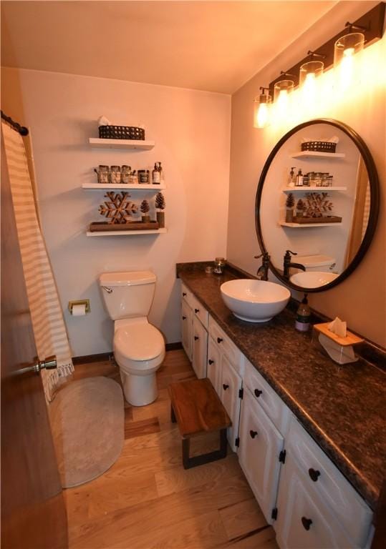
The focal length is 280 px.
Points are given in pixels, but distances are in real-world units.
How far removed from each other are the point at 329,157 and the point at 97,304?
2.05m

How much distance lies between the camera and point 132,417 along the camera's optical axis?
1965 millimetres

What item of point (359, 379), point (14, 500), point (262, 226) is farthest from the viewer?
point (262, 226)

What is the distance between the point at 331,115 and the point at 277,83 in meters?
0.44

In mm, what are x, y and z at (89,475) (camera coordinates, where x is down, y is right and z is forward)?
(1137, -586, 1562)

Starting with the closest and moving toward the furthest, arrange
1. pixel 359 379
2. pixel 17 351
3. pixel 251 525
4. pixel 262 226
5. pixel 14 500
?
pixel 14 500
pixel 17 351
pixel 359 379
pixel 251 525
pixel 262 226

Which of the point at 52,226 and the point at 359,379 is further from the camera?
the point at 52,226

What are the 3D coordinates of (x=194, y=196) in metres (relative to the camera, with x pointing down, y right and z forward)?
(-0.70, 0.01, 2.47)

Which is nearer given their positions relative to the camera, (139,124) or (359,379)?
(359,379)

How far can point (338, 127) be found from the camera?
4.26 feet

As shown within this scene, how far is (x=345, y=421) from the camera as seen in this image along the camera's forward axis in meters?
0.89

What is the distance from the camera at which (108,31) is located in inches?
58.3

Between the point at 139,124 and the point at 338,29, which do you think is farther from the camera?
the point at 139,124

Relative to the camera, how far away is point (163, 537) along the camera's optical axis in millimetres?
1292

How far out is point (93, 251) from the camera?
7.65 ft

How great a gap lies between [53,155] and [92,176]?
0.30m

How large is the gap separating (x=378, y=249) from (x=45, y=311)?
6.79ft

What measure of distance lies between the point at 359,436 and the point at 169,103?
95.8 inches

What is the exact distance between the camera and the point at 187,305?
2.41 meters

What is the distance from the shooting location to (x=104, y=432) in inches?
72.2

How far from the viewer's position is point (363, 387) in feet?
3.48

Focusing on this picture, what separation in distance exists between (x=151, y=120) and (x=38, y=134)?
848mm

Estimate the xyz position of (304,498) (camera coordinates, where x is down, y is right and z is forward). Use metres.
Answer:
(0.79, 0.39, 0.97)
